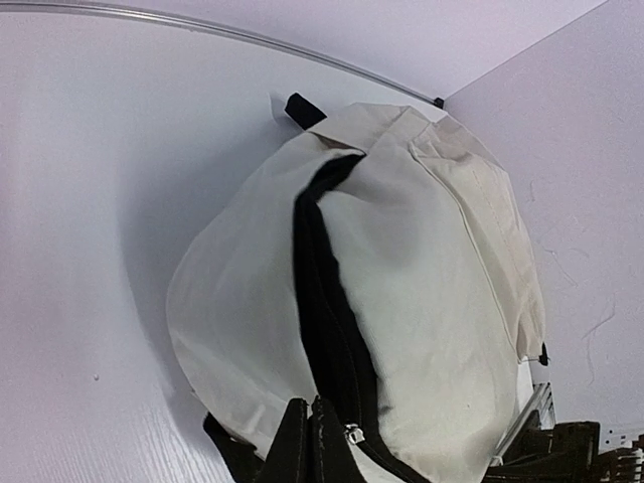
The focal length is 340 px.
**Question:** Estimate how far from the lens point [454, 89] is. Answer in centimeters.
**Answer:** approximately 75.6 centimeters

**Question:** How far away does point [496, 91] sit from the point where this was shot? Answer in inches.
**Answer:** approximately 27.1 inches

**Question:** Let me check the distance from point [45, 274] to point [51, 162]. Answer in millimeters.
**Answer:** approximately 94 millimeters

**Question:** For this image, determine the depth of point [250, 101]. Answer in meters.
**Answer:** approximately 0.377 meters

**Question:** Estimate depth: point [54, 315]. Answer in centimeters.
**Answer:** approximately 19.3 centimeters

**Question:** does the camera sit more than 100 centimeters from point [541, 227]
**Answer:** no

